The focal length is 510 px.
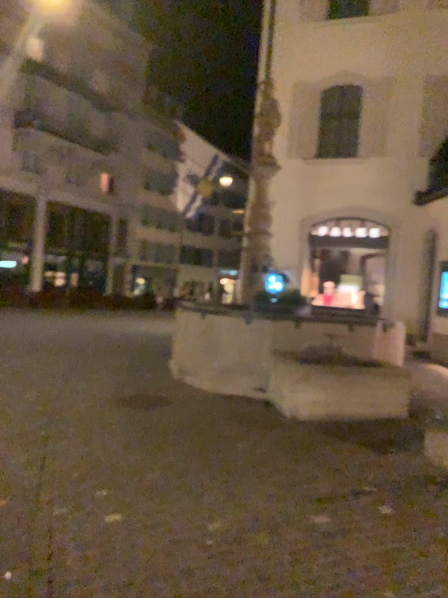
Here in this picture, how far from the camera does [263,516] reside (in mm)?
3320

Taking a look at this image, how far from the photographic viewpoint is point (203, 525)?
3.16 meters

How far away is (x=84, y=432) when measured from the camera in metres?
4.72

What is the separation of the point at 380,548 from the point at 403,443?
2.07 m

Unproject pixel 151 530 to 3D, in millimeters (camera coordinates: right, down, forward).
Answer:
(-437, 1452, 3088)

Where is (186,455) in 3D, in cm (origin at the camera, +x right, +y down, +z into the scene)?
(-31, 141, 436)

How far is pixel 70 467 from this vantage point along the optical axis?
3986mm

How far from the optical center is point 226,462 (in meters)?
4.24

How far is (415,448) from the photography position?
4766 mm

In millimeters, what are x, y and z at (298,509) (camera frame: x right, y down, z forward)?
(515, 1476, 3443)

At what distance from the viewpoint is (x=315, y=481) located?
393 centimetres

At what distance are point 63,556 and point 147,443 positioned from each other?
1792 mm

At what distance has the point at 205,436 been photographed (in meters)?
4.84

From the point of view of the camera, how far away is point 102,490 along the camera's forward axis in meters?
3.61
